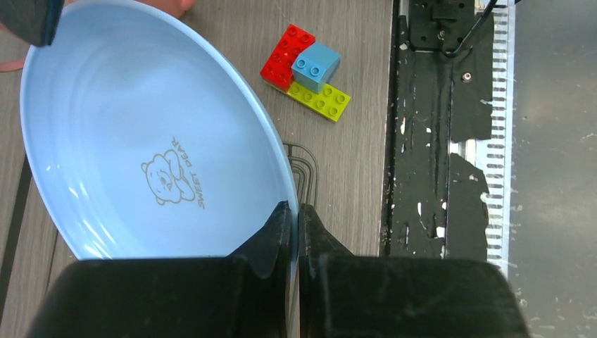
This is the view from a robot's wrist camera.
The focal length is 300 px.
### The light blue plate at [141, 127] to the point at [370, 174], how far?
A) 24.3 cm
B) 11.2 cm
A

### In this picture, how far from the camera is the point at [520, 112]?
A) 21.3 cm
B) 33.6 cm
B

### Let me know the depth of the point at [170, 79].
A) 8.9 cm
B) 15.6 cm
B

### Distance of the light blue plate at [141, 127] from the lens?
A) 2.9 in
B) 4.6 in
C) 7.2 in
C

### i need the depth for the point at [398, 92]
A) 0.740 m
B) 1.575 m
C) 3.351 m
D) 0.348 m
D

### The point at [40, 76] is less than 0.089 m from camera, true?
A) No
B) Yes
A

